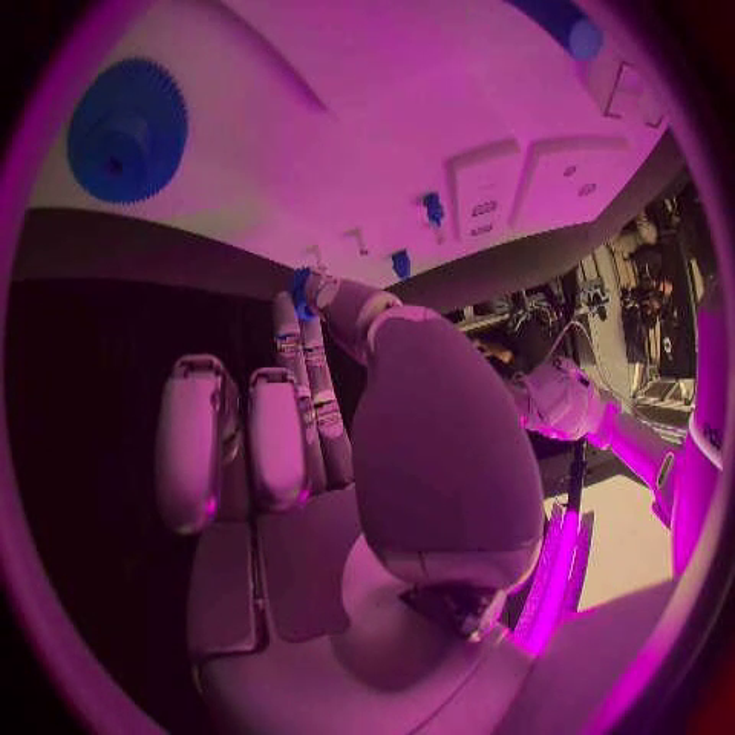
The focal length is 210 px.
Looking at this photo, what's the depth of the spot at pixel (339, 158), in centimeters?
9.5 centimeters from the camera.
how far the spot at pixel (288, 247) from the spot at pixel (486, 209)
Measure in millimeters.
Around 181 millimeters, point to point.
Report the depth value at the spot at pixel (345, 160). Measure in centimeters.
Depth: 9.7 centimeters.
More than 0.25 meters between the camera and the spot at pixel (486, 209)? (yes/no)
no
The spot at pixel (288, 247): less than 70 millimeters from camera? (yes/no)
no
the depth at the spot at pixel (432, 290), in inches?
Estimated at 15.1 inches.
